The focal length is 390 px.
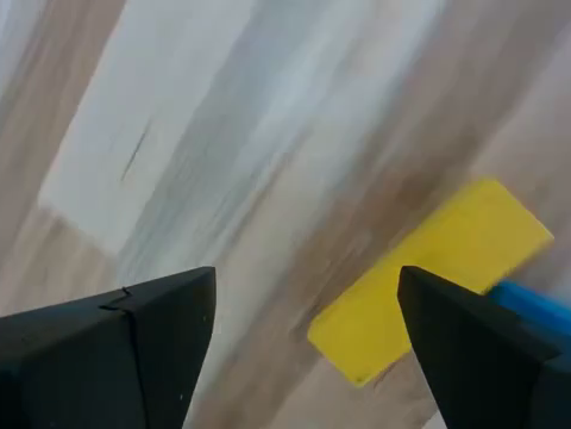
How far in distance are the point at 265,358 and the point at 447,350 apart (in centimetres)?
8.6

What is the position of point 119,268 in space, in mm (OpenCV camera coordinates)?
(-70, 23, 159)

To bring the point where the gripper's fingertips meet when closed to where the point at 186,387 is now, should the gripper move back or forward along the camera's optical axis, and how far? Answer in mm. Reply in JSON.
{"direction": "back", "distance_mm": 29}

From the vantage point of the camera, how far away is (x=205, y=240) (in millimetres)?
149

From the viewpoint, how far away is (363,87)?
0.131m

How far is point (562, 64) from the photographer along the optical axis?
119 millimetres

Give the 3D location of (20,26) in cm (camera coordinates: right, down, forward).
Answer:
(-10.8, -7.6, 15.2)

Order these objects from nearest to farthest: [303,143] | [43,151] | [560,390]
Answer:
[560,390]
[303,143]
[43,151]

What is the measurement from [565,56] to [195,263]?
5.59 inches

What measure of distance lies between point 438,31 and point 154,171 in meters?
0.111

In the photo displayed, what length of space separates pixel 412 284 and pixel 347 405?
0.075m

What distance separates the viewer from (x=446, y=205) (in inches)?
4.89

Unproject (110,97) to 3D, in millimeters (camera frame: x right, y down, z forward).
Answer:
(-69, -46, 149)

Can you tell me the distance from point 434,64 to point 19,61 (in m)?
0.161

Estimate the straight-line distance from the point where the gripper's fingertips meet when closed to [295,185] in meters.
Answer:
0.043

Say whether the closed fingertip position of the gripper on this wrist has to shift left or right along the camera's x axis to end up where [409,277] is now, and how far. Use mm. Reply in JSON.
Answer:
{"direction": "right", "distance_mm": 25}

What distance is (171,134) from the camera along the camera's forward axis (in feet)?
0.480

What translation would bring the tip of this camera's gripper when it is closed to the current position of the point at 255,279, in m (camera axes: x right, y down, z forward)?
(-0.018, 0.005, 0.038)

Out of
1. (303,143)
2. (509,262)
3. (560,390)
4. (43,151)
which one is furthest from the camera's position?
(43,151)

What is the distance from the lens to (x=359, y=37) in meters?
0.129

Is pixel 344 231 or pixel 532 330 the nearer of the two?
pixel 532 330

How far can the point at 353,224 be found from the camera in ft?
0.452

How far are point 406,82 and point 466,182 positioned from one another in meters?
0.039

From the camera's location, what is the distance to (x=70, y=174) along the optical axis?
0.157m

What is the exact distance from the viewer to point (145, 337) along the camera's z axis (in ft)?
0.211

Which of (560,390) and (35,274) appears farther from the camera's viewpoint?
(35,274)

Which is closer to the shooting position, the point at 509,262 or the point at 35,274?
the point at 509,262
